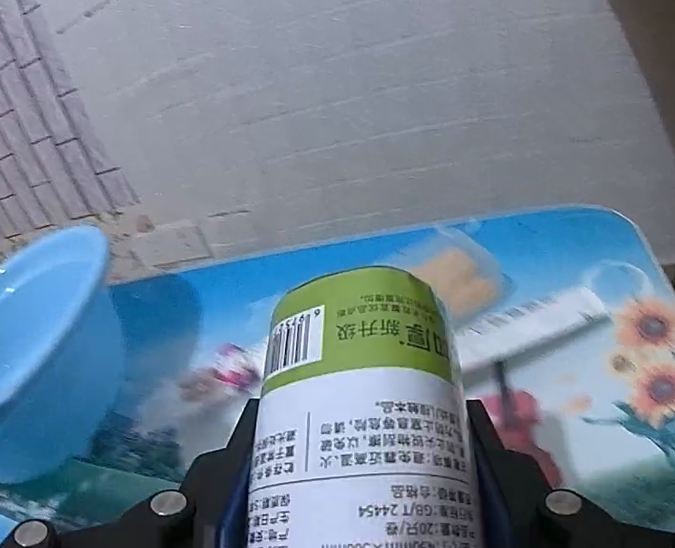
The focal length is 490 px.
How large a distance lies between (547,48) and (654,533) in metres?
0.74

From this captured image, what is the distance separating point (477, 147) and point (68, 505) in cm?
75.8

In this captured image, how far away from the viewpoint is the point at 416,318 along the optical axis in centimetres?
9.6

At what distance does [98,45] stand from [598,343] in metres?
0.89

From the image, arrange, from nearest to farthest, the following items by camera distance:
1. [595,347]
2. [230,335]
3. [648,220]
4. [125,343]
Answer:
[595,347] < [230,335] < [125,343] < [648,220]

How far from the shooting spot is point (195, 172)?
2.935 feet

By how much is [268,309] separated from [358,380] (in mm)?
294

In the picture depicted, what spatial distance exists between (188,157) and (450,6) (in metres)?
0.54

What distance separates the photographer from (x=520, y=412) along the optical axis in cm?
23.8

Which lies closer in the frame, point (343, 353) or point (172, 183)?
point (343, 353)

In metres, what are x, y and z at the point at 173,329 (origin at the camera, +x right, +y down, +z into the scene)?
(-0.140, 0.047, 0.392)

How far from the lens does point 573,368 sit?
0.810 feet

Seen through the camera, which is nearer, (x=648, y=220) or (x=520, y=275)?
(x=520, y=275)

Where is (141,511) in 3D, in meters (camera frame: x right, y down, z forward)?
(-0.035, 0.042, 0.073)

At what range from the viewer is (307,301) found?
0.10m

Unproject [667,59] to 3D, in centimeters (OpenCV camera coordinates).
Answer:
(52.7, -35.3, 58.7)

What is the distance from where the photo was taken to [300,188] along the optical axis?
885mm

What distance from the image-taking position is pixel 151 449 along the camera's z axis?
11.49 inches

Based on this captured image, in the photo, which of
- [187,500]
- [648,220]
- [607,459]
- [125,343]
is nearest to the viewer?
[187,500]

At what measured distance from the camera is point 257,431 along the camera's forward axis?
92mm

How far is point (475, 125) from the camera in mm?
747

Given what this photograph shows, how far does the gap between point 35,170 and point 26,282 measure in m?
0.69

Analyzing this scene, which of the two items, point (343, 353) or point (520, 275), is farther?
point (520, 275)
